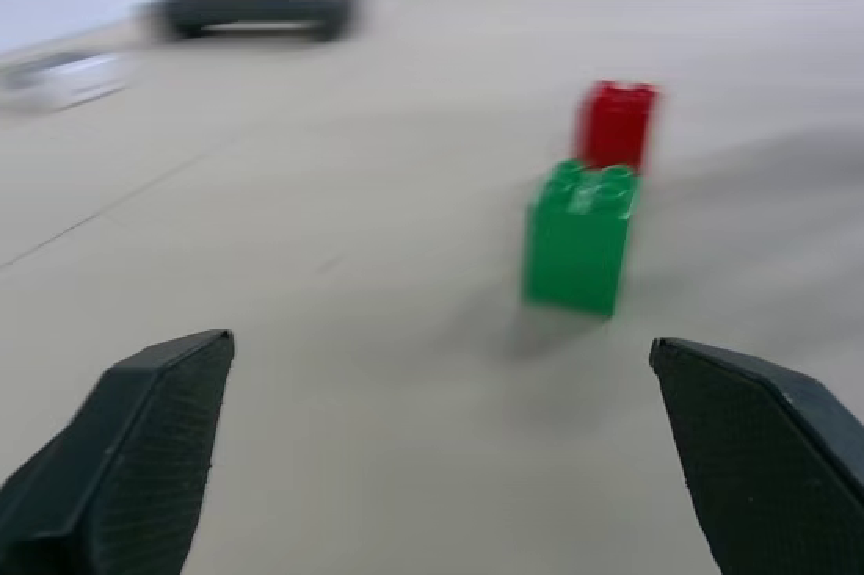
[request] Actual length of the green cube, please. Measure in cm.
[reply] That's around 4.8 cm.
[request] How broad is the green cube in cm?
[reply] Around 3.2 cm, I'd say.
